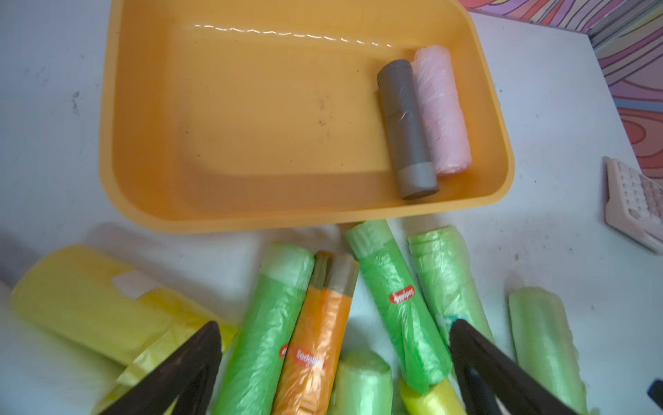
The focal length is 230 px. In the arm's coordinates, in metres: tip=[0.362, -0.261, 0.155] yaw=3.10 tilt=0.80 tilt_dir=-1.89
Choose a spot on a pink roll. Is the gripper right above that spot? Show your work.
Pink roll: at (443, 110)
Where the gripper would land: (298, 306)
Gap right in the image: about 0.158 m
Gap up in the image: about 0.194 m
Image right, in the arm's axes = (cos(yaw), sin(yaw)) = (cos(3.10), sin(3.10)) = (-0.999, 0.042)
Image up, in the arm's axes = (-sin(yaw), cos(yaw)) = (-0.042, -0.999)
Move = gap right * image right + gap up * image up = 0.158 * (-0.999, 0.042) + 0.194 * (-0.042, -0.999) = (-0.166, -0.187) m
New position = tip + move = (0.362, -0.261) + (-0.166, -0.187) = (0.196, -0.448) m
Distance to move = sqrt((-0.166)^2 + (-0.187)^2) = 0.250 m
Lined up (within 0.02 m)? 0.250 >= 0.02, so no
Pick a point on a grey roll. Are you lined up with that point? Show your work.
Grey roll: at (405, 126)
Where the gripper would land: (298, 306)
Gap right in the image: about 0.109 m
Gap up in the image: about 0.170 m
Image right, in the arm's axes = (cos(yaw), sin(yaw)) = (cos(3.10), sin(3.10)) = (-0.999, 0.042)
Image up, in the arm's axes = (-sin(yaw), cos(yaw)) = (-0.042, -0.999)
Move = gap right * image right + gap up * image up = 0.109 * (-0.999, 0.042) + 0.170 * (-0.042, -0.999) = (-0.116, -0.165) m
New position = tip + move = (0.362, -0.261) + (-0.116, -0.165) = (0.246, -0.426) m
Distance to move = sqrt((-0.116)^2 + (-0.165)^2) = 0.202 m
Lined up (within 0.02 m)? 0.202 >= 0.02, so no
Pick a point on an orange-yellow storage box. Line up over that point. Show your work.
Orange-yellow storage box: at (250, 126)
Where the gripper would land: (298, 306)
Gap right in the image: about -0.054 m
Gap up in the image: about 0.169 m
Image right, in the arm's axes = (cos(yaw), sin(yaw)) = (cos(3.10), sin(3.10)) = (-0.999, 0.042)
Image up, in the arm's axes = (-sin(yaw), cos(yaw)) = (-0.042, -0.999)
Move = gap right * image right + gap up * image up = -0.054 * (-0.999, 0.042) + 0.169 * (-0.042, -0.999) = (0.047, -0.171) m
New position = tip + move = (0.362, -0.261) + (0.047, -0.171) = (0.409, -0.432) m
Distance to move = sqrt(0.047^2 + (-0.171)^2) = 0.177 m
Lined up to begin with (within 0.02 m)? 0.177 >= 0.02, so no
